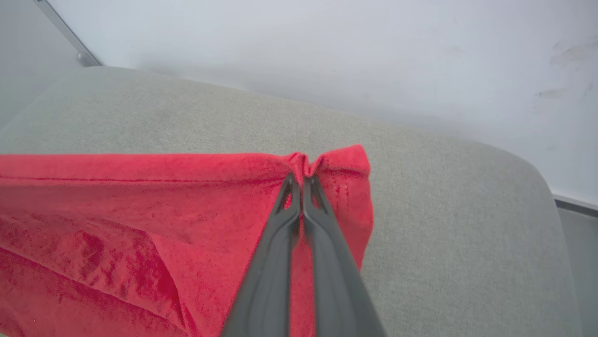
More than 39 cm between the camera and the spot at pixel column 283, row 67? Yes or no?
yes
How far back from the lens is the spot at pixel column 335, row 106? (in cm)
63.6
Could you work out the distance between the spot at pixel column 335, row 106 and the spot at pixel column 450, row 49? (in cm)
28.8
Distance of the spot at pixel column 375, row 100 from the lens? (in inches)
22.7
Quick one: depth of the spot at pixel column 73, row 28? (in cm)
75.3
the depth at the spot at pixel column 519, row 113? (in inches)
18.6
